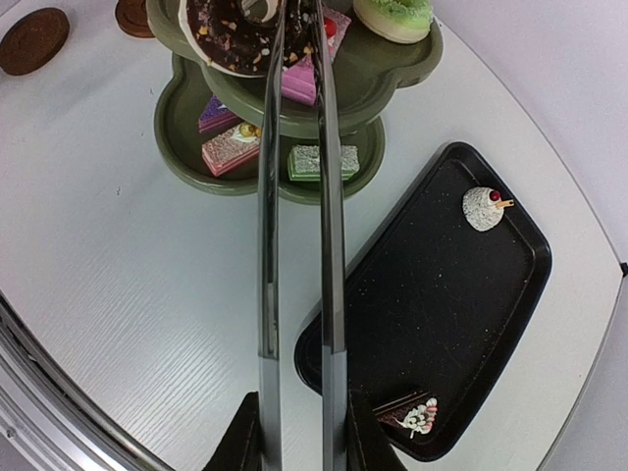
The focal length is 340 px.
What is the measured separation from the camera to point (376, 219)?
0.364 m

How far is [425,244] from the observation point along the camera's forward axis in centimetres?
37.4

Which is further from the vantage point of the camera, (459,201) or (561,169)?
(561,169)

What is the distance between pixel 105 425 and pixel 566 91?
772mm

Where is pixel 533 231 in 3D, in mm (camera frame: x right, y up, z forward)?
(318, 7, 401)

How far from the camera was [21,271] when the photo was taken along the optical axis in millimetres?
263

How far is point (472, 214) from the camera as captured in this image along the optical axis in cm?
38.3

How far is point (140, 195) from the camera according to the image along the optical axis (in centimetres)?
30.7

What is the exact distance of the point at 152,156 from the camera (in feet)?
1.033

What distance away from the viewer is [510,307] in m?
0.396

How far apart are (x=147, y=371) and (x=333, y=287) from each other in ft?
0.935

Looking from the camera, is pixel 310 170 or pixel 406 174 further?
pixel 406 174

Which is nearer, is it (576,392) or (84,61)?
(84,61)

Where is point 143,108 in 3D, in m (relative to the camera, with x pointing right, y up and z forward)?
(-0.177, 0.138, 0.319)

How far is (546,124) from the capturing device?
1.562 feet

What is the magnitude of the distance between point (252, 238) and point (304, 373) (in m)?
0.139

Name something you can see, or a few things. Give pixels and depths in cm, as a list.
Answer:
- black tray [471,294]: 38.1 cm

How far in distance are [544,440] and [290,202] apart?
0.548m
